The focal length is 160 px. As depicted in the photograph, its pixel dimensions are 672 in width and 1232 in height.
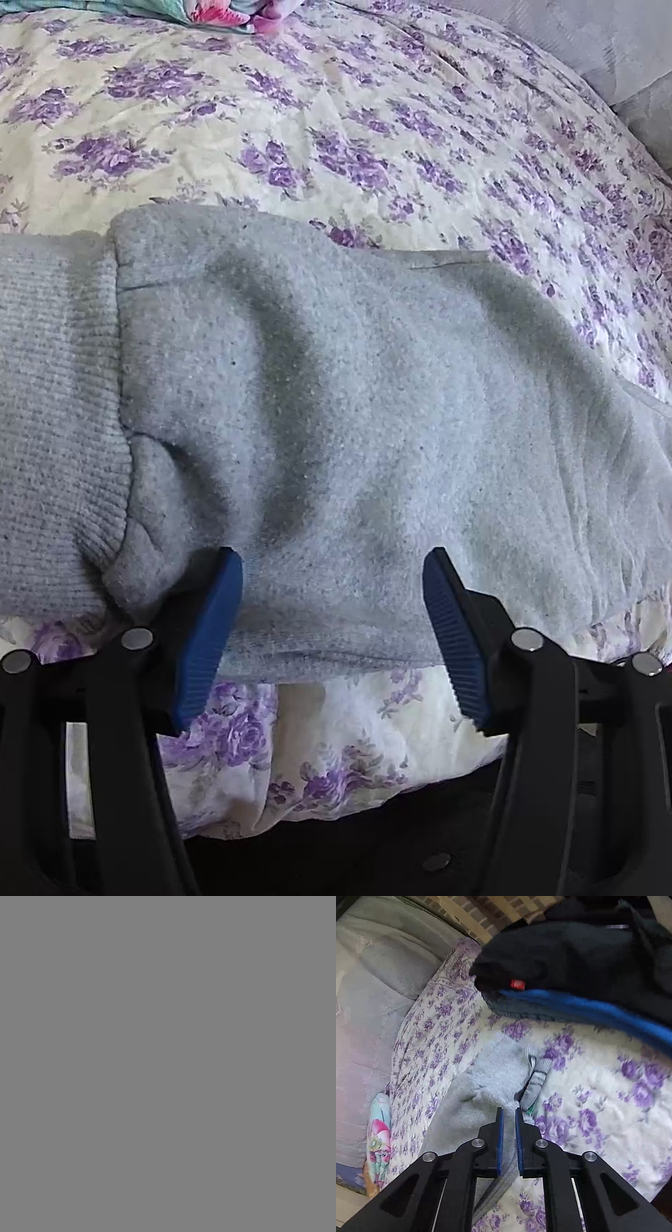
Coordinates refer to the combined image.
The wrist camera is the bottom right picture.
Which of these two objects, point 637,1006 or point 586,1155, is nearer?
point 586,1155

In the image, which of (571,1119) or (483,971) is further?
(483,971)

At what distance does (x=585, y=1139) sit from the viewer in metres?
0.111

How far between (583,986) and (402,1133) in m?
0.674

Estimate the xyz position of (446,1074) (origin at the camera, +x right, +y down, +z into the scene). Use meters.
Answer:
(-0.145, 0.025, 0.381)

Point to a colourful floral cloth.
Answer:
(378, 1139)

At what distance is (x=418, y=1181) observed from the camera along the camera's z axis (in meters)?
0.046

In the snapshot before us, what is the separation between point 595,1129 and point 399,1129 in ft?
2.295

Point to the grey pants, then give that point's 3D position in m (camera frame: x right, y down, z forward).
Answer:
[487,1077], at (-0.018, 0.014, 0.172)

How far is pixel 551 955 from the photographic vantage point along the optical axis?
161 mm

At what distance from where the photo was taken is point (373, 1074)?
71.3cm

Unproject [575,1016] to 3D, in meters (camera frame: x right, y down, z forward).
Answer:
(0.076, -0.052, 0.153)

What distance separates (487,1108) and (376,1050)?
86.9 centimetres

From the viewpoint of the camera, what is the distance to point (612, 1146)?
9.2cm

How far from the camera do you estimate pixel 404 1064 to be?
68.6 cm

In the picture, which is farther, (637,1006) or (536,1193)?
(536,1193)

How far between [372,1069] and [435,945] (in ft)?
2.530

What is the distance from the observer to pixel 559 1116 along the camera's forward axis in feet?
0.451

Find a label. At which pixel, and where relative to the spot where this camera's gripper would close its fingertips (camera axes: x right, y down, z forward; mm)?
[517,984], offset (13, -151, 71)

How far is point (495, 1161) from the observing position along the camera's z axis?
0.066m
